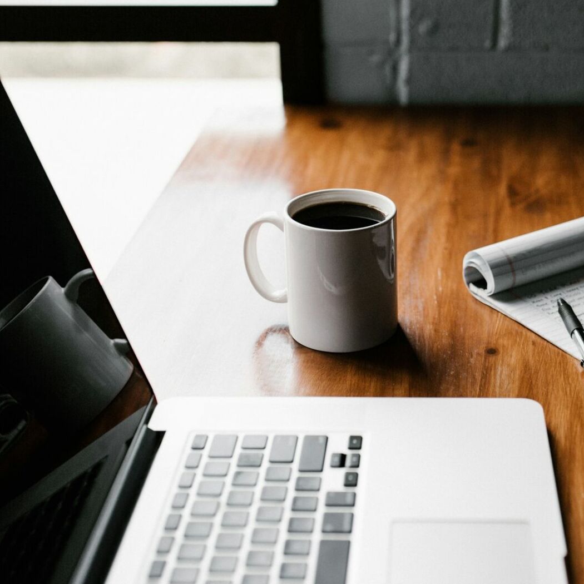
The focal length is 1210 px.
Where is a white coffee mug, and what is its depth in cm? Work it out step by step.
Position in the image: (333, 273)
Edge pixels: (300, 195), (364, 348)
Apparent span = √((364 − 300)² + (348 − 195)²) = 166 px
Physical span ≈ 9.1 cm
Distance from the camera = focal length × physical span / apparent span = 1210 × 9.1 / 166 = 66.3 cm
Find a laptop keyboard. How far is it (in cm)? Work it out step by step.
Position in the image: (261, 510)
Edge pixels: (156, 544), (359, 479)
Apparent span = √((359 − 156)² + (544 − 479)²) = 213 px
Physical span ≈ 9.7 cm
Distance from the camera = focal length × physical span / apparent span = 1210 × 9.7 / 213 = 55.1 cm
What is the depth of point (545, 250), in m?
0.758
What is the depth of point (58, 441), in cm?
54.1
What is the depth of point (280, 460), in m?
0.575
